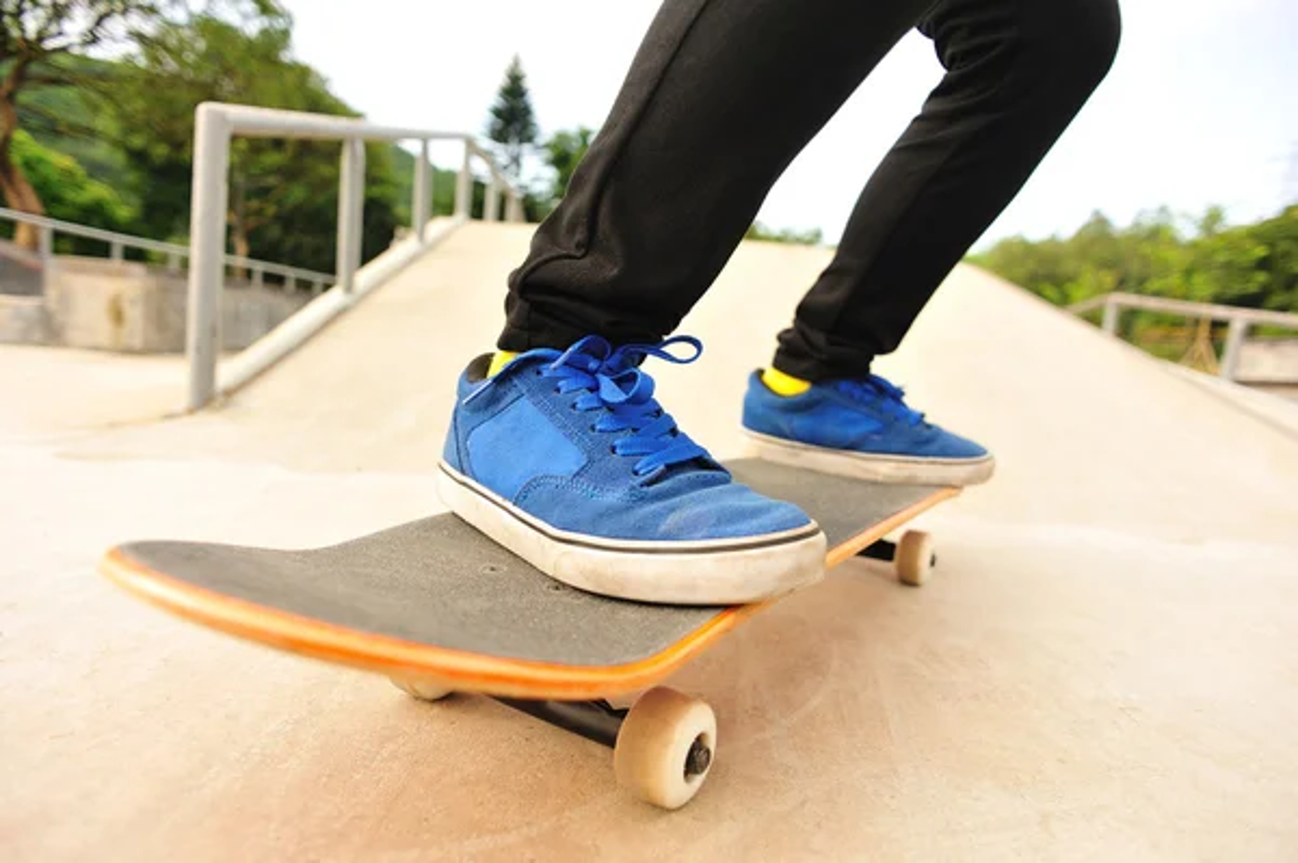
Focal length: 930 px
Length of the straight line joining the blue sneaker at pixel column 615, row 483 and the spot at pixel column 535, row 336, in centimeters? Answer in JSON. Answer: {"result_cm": 14.4}
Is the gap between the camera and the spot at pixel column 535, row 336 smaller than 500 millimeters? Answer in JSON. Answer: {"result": false}
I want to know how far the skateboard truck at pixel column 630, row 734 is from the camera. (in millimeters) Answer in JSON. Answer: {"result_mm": 517}
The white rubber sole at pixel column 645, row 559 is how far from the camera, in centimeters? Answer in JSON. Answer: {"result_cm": 53.4}
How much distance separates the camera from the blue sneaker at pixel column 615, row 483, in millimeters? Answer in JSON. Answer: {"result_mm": 569}
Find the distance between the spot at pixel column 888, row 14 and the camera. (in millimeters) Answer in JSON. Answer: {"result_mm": 569}
